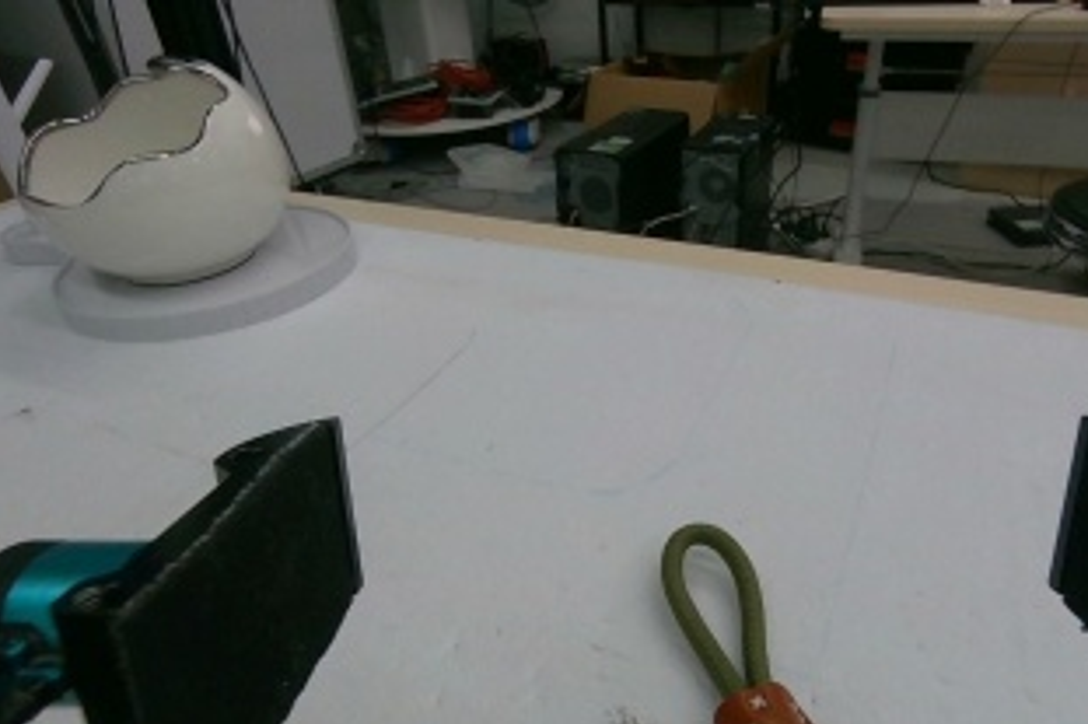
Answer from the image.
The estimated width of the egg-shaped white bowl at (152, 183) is 12.7 centimeters.
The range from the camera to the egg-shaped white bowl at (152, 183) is 37.3 centimeters.
